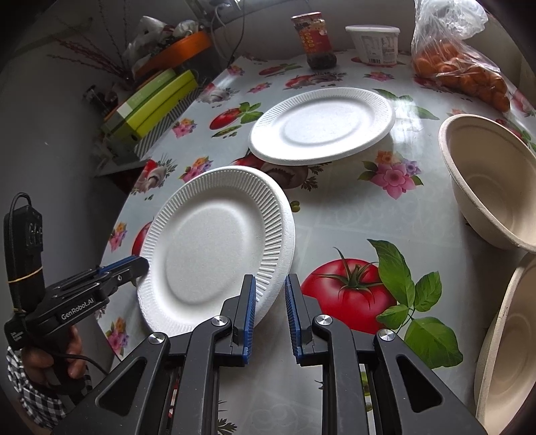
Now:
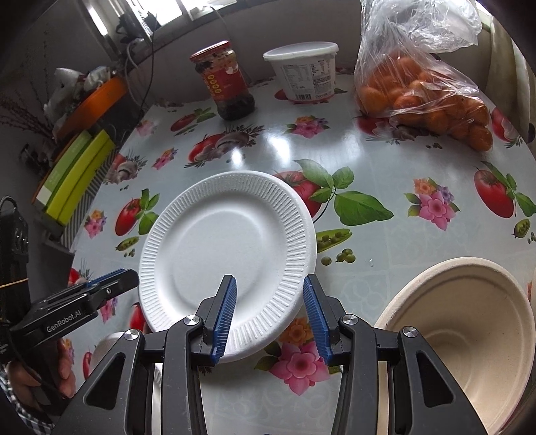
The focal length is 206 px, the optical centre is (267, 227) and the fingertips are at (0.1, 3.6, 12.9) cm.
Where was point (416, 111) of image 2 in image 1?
[453, 74]
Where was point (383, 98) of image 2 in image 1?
[431, 66]
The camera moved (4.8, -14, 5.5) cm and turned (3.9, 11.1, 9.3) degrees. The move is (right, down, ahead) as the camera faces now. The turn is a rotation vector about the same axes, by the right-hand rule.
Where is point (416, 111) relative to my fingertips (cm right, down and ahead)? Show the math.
Same point in image 1: (453, 74)
Lens distortion: too large to triangulate
Depth by eye ≈ 16.5 cm
Right of the camera ≈ 17.5 cm
Down from the camera ≈ -13.6 cm
Offset = (right, down, depth) - fingertips = (17.5, -13.6, 16.5) - (0.1, 3.6, 12.9) = (17.4, -17.2, 3.6) cm
Between the fingers? no
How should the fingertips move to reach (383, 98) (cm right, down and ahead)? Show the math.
Same point in image 1: (431, 66)
Lens distortion: too large to triangulate
Depth by eye ≈ 18.9 cm
Right of the camera ≈ 14.4 cm
Down from the camera ≈ -16.0 cm
Offset = (right, down, depth) - fingertips = (14.4, -16.0, 18.9) - (0.1, 3.6, 12.9) = (14.3, -19.6, 6.0) cm
Between the fingers? no
